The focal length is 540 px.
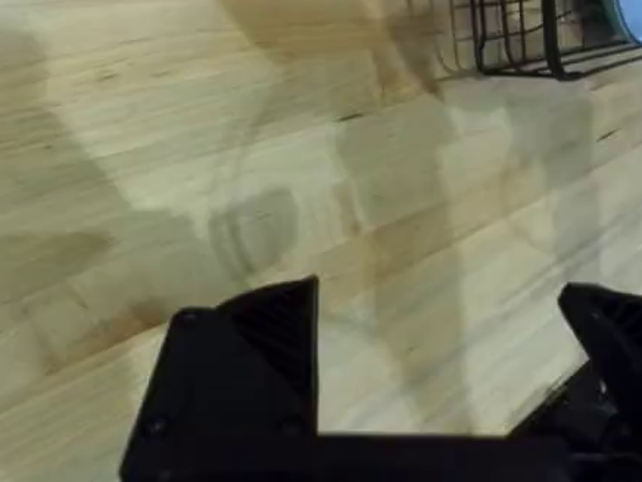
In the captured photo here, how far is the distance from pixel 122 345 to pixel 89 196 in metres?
0.090

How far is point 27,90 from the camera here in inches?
10.76

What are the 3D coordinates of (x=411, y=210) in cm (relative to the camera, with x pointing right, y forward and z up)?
(7.7, 45.8, 2.6)

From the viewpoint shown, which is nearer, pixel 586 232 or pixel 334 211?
pixel 334 211

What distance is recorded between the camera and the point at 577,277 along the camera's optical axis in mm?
654

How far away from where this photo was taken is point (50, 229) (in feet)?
0.943

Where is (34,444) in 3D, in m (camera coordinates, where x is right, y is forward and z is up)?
(-0.158, 0.295, -0.112)

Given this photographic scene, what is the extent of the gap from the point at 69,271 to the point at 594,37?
59.4 cm

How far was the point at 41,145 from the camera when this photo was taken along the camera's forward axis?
0.919 feet

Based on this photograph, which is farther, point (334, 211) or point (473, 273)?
point (473, 273)

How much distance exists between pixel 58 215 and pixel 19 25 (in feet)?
0.316

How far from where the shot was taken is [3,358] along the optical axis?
281mm

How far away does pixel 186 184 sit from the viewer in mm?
331

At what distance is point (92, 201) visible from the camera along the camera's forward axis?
0.979 ft

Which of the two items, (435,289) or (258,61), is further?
(435,289)

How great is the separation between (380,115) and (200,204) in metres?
0.167

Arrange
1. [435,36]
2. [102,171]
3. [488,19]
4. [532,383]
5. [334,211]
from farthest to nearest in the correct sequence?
[532,383] → [488,19] → [435,36] → [334,211] → [102,171]

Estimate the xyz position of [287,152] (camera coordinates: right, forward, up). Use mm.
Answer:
(-23, 374, 61)

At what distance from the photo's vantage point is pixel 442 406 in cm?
51.7

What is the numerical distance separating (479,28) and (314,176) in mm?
225

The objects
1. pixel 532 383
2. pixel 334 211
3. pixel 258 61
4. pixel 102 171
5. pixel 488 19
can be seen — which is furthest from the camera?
pixel 532 383

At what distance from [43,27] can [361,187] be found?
236 mm

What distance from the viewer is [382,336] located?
1.488 ft
